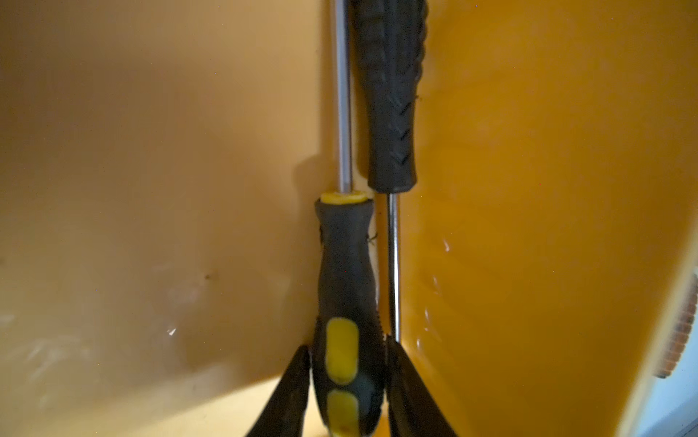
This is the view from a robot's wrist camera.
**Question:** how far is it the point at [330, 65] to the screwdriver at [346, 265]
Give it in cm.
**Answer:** 5 centimetres

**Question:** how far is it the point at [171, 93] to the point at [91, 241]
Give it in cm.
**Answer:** 4 centimetres

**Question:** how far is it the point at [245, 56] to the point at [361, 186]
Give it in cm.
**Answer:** 5 centimetres

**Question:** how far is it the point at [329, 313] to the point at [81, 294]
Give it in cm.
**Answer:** 7 centimetres

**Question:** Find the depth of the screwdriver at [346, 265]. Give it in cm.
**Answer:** 7 centimetres

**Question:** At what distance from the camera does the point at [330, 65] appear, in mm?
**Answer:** 69 millimetres

